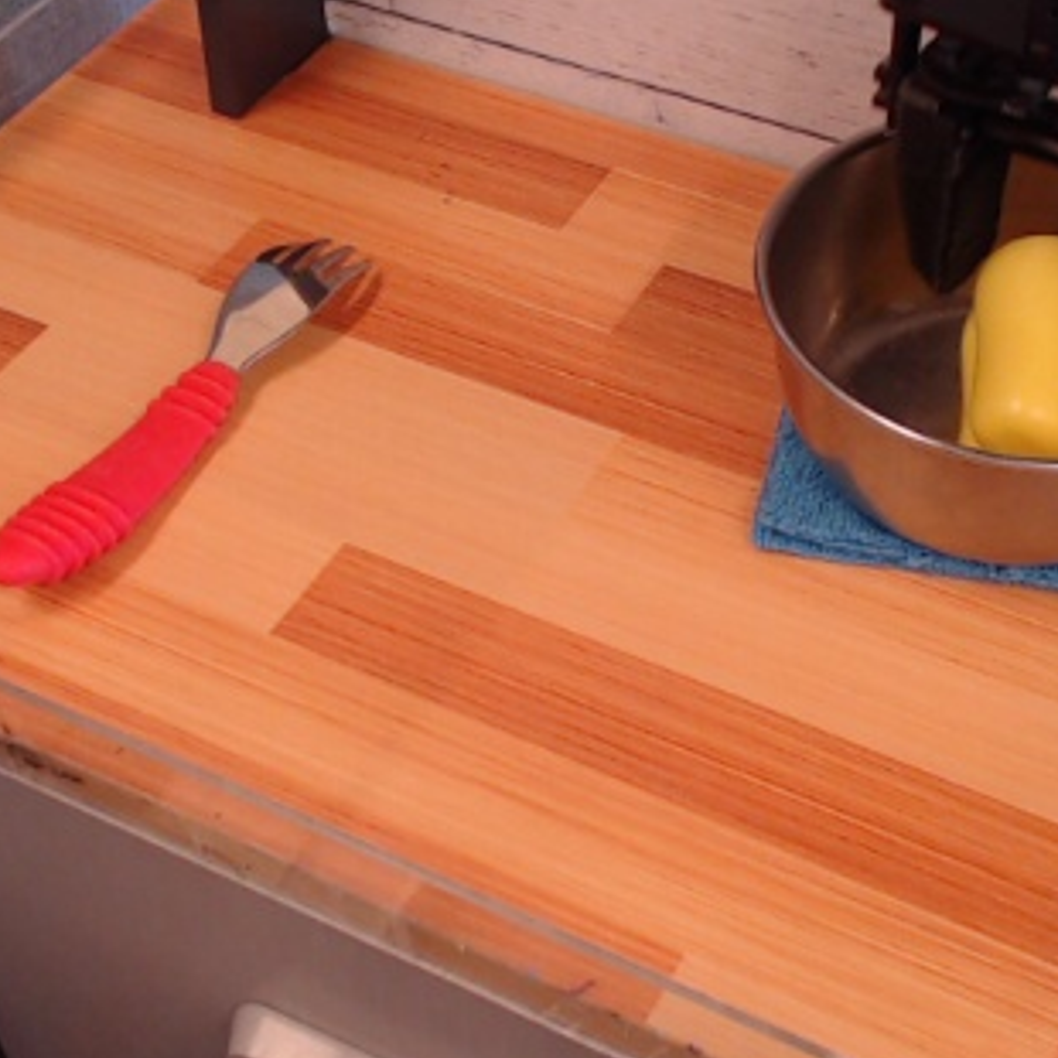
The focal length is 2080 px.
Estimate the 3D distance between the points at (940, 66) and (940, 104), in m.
0.010
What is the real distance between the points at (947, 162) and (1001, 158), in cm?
2.9
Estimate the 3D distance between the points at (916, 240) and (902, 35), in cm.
4.6
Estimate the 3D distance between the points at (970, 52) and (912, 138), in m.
0.021
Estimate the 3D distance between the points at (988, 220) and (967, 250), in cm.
1.0
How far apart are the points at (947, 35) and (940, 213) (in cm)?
3.8
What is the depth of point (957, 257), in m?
0.468
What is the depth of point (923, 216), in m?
0.458
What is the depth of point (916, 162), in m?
0.449
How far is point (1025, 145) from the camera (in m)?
0.441
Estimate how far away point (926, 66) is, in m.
0.443
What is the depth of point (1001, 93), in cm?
44.2
